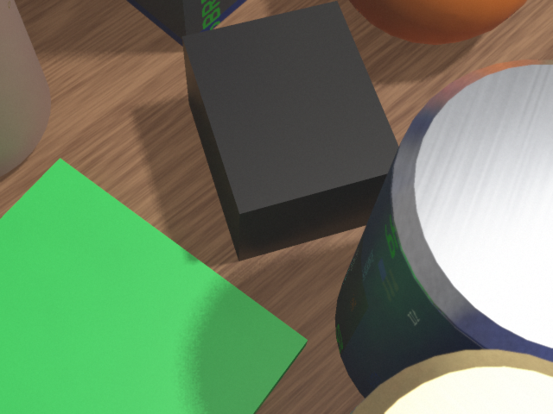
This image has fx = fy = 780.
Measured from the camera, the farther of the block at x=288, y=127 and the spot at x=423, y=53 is the spot at x=423, y=53.
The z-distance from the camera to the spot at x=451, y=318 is 0.156 m.
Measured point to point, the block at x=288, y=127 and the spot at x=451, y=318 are 0.105 m apart.
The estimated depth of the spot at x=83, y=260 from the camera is 0.260 m.
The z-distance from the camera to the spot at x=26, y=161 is 0.282 m.
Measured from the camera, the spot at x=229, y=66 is 0.252 m away.
